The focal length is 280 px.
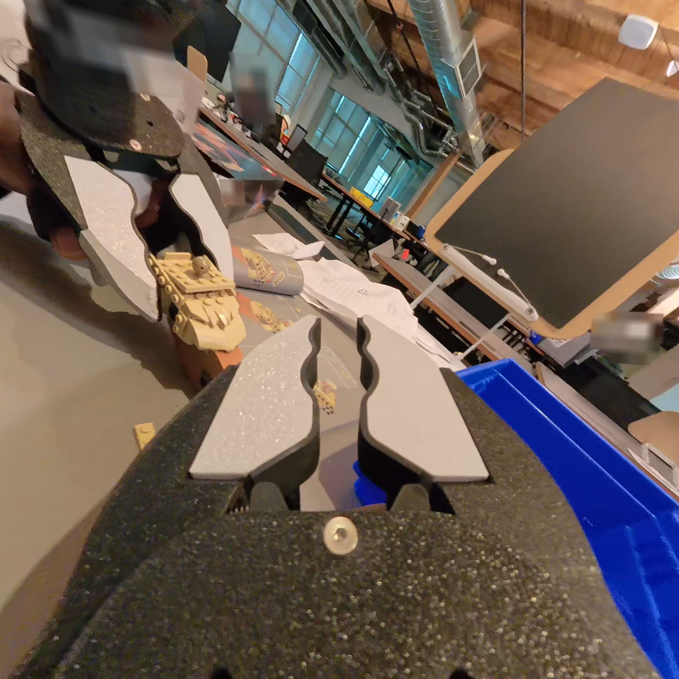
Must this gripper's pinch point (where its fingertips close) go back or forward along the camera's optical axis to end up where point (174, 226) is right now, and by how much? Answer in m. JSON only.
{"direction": "forward", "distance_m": 0.062}

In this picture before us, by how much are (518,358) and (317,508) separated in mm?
2143

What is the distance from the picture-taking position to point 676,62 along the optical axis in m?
2.49

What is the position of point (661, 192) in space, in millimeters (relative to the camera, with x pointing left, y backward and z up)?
(-502, -444, 229)

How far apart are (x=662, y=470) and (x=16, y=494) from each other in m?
2.12

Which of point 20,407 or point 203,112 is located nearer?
point 20,407

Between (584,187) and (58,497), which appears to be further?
(584,187)

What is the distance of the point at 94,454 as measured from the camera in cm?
13.5

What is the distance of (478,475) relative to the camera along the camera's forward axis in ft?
0.21

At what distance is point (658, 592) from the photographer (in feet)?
0.72

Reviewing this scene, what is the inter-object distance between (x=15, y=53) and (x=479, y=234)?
65.6cm

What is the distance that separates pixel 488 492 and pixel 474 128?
628.7cm

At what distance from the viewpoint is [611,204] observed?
46.4 centimetres

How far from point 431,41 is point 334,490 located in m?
4.79

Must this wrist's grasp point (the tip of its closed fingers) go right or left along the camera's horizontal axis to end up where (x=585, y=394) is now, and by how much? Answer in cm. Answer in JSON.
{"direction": "right", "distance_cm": 171.0}

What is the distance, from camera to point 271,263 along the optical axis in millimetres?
330

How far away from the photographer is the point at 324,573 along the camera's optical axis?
0.04 metres

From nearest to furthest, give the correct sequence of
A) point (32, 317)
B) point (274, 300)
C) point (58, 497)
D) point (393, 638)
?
point (393, 638)
point (58, 497)
point (32, 317)
point (274, 300)

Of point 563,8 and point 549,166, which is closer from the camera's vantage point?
point 549,166

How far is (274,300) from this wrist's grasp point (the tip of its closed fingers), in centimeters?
21.2

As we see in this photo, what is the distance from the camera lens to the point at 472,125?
462.0 centimetres

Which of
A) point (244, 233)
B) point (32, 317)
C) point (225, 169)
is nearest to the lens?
point (32, 317)

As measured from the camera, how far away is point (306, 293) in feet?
1.35

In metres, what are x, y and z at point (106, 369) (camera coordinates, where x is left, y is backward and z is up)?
(0.138, -0.168, -0.017)

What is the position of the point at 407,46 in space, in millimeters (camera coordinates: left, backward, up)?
(-1051, -4397, 4517)

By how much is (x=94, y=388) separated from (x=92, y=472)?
49 millimetres

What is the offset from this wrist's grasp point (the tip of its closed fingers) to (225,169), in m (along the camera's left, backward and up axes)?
(0.153, -0.236, 0.217)
